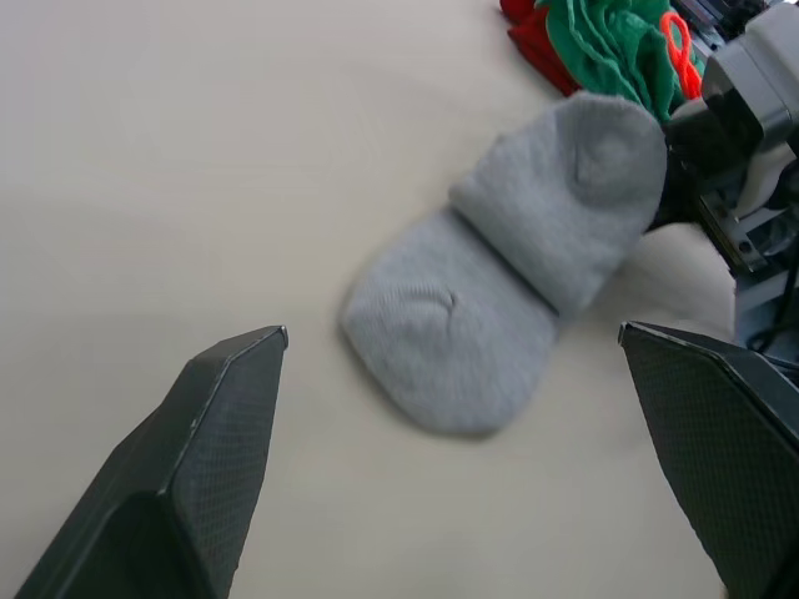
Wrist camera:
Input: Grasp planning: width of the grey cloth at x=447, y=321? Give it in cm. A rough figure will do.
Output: 7
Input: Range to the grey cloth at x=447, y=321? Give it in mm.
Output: 174
